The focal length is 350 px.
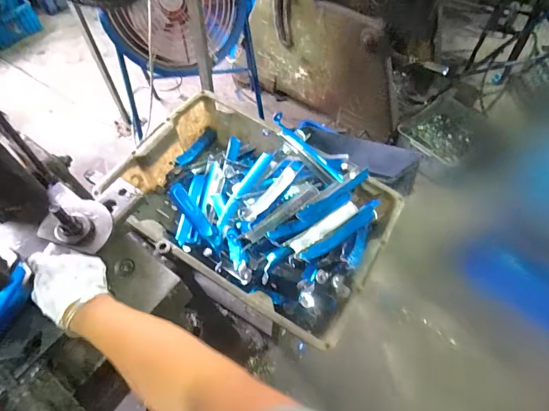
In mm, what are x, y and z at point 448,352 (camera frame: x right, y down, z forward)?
(596, 503, 1184)

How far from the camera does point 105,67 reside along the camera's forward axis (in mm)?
1499

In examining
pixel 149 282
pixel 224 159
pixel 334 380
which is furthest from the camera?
pixel 334 380

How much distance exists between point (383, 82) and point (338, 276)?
1.05m

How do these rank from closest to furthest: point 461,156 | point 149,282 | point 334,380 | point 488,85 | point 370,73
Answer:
point 149,282 → point 334,380 → point 370,73 → point 461,156 → point 488,85

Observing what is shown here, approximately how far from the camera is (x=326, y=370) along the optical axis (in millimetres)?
1238

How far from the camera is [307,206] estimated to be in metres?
0.73

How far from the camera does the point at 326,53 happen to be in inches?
60.05

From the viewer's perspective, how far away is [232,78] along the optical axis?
1.90 meters

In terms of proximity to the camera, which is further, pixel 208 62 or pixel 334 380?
pixel 334 380

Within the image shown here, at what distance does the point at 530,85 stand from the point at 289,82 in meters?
1.31

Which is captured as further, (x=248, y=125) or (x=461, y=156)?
(x=461, y=156)

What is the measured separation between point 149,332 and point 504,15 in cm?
223.5

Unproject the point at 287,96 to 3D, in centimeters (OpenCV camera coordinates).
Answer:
(6.9, -57.4, 181.1)

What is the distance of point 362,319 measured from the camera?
126.4 centimetres

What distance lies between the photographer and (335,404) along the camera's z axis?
1.21 m

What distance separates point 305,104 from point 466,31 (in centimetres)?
134.5

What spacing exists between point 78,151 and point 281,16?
112.0 cm

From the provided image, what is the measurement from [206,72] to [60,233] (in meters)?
0.80

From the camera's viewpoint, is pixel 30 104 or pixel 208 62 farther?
pixel 30 104

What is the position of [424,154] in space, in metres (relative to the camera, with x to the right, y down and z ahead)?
(0.662, -0.225, 1.521)

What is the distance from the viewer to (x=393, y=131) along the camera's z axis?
5.184ft

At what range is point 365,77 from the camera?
1.46 meters
